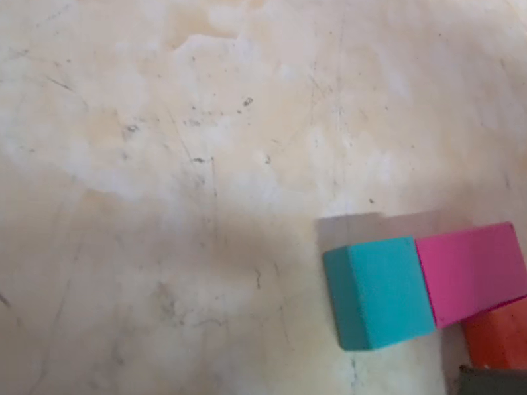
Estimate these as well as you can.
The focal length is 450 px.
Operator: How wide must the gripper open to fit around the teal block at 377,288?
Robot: 3.2 cm.
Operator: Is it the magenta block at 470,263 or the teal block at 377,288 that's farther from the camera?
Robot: The magenta block.
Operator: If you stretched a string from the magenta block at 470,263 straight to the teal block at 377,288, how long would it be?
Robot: 4.8 cm.
